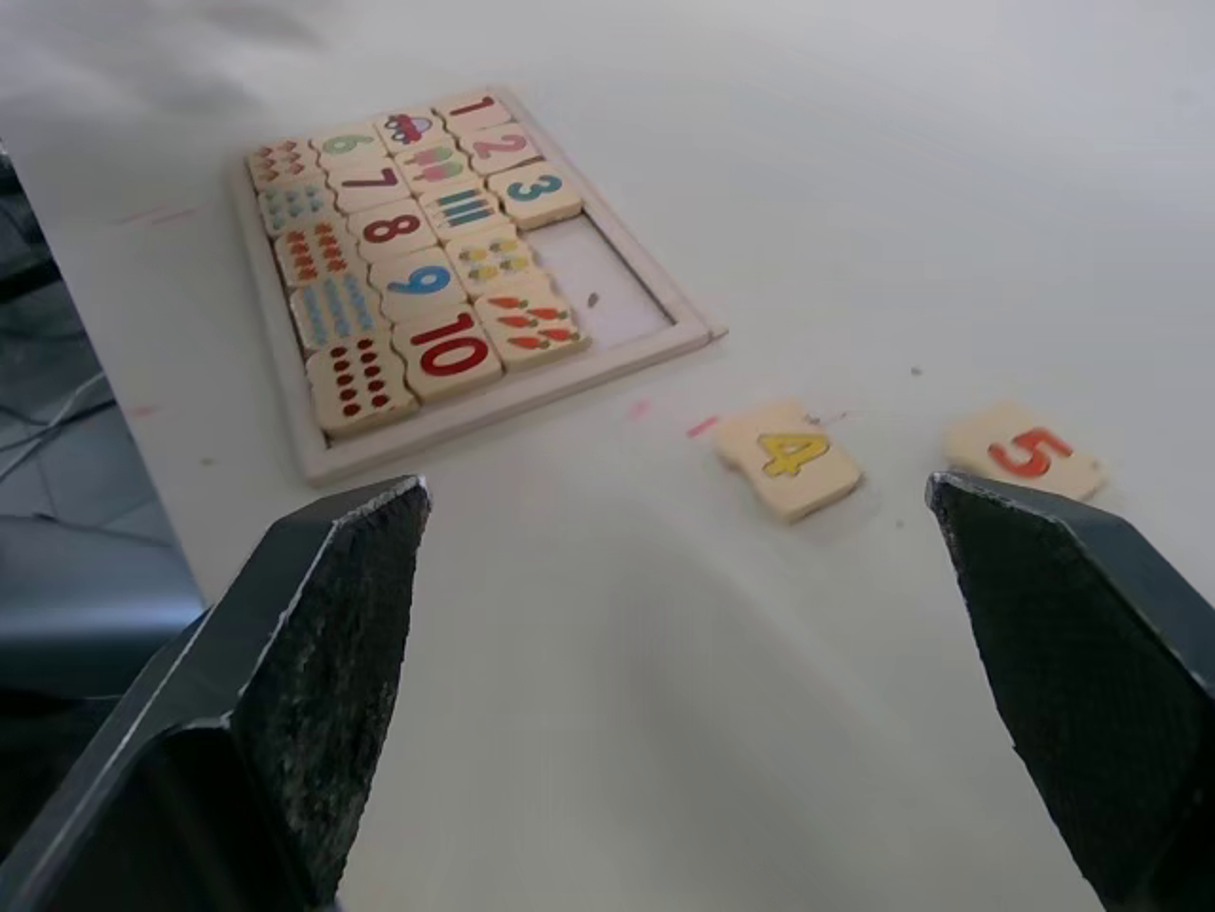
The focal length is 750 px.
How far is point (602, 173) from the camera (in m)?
0.31
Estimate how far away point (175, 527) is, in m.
0.20
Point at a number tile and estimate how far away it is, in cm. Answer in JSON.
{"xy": [794, 466], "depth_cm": 20.5}
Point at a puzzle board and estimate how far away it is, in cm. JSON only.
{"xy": [352, 209], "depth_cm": 29.1}
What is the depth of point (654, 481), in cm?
20.7
